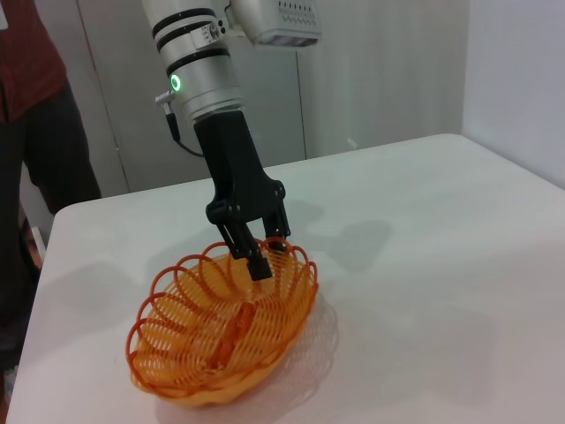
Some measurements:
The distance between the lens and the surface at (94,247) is 61.0cm.
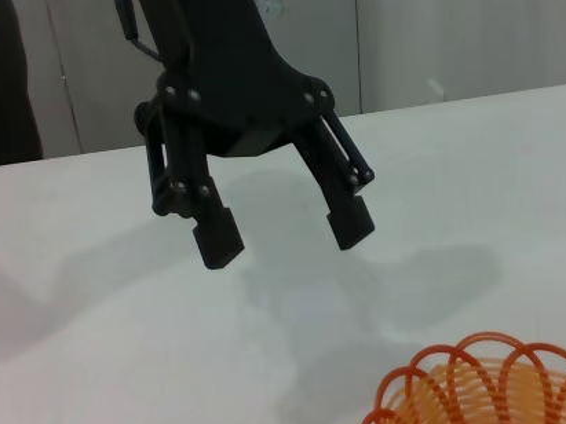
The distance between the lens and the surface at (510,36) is 133.7cm.
